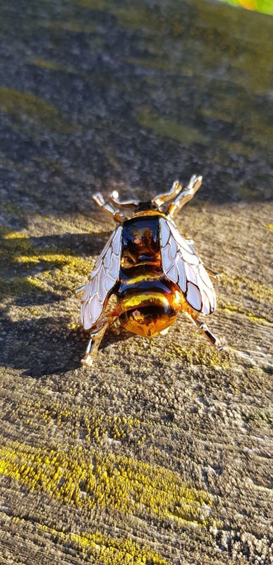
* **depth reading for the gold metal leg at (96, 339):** 0.116m
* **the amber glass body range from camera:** 0.121m
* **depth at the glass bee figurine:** 0.123m
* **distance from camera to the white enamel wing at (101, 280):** 0.122m
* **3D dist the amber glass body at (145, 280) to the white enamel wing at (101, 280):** 0.009m
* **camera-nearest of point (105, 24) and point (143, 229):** point (143, 229)
